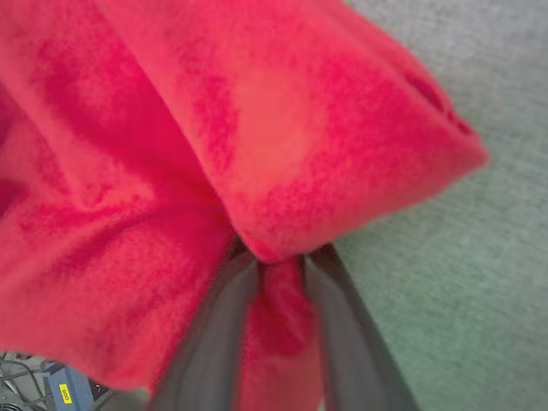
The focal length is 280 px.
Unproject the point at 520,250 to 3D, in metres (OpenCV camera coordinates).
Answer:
(0.064, 0.012, 0.070)

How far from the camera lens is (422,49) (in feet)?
0.23

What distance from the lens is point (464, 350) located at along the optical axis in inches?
3.27

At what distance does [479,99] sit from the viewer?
0.217 ft

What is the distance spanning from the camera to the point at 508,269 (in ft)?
0.24

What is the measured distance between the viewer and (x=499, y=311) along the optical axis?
0.08 metres

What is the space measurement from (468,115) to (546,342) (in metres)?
0.07

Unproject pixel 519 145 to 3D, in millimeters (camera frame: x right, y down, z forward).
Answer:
(60, -15, 65)

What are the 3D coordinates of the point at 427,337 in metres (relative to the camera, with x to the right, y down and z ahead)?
(0.049, 0.042, 0.087)

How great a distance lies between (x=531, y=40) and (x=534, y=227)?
4.5 cm

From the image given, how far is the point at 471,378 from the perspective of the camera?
83 millimetres

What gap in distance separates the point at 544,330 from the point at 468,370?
0.03 m

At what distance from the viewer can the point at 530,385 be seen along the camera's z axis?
0.250ft

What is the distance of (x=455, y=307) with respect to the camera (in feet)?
0.27

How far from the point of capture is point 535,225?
2.67 inches
